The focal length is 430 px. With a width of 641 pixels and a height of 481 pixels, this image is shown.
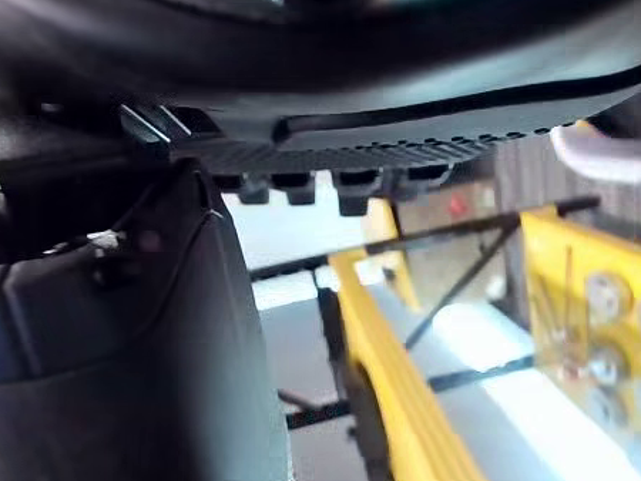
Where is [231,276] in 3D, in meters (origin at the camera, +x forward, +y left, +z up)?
(0.085, 0.018, -0.007)

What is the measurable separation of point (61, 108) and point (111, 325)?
0.112 feet

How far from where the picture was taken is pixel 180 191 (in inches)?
2.61

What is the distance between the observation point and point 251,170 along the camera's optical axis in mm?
105

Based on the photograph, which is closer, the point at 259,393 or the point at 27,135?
the point at 27,135

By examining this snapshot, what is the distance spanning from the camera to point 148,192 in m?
0.062

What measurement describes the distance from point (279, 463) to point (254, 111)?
0.081 meters

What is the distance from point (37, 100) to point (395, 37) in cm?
5.3

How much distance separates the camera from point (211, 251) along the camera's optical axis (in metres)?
0.073

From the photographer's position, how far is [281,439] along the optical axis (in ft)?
0.364

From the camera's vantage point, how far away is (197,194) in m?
0.071

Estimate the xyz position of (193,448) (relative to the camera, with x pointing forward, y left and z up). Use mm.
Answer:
(60, 18, -30)

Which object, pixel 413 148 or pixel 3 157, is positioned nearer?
pixel 3 157

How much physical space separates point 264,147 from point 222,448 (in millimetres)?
56

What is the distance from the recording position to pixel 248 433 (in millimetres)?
79

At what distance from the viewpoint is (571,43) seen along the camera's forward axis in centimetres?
6.5

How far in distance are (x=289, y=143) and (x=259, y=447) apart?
6.1 cm

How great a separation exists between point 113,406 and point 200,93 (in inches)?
1.75

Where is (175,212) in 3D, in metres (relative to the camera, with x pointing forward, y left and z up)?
(0.063, 0.022, 0.004)

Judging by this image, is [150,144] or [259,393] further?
[259,393]

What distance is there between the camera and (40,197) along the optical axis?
0.061 m
